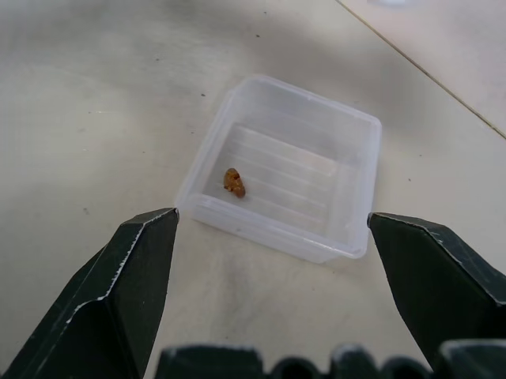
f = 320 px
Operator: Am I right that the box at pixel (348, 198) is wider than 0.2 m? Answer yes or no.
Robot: No.
